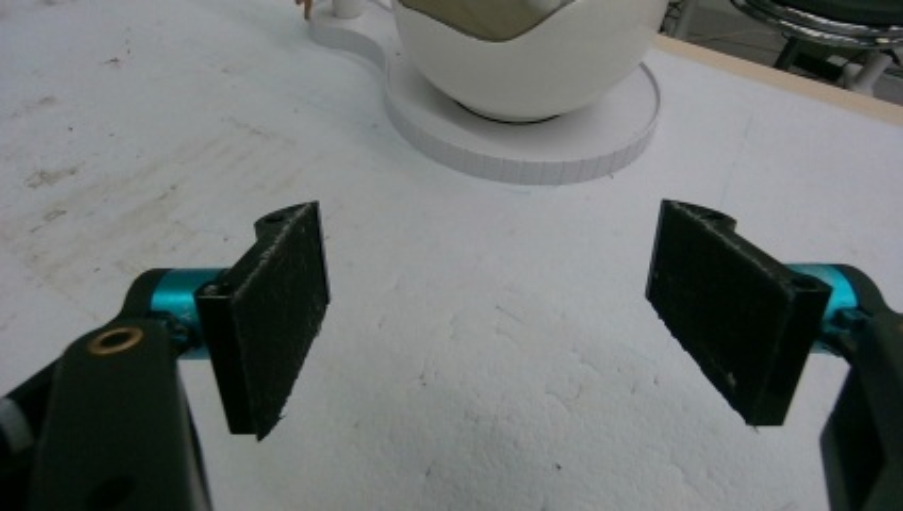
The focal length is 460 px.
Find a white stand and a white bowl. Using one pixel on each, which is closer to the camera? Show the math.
White stand: at (565, 150), depth ~ 23.8 cm
White bowl: at (529, 77), depth ~ 20.3 cm
Compare the depths: 20.3 < 23.8
Answer: white bowl
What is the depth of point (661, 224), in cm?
10.6
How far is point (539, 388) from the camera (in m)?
0.168
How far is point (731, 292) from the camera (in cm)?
8.3
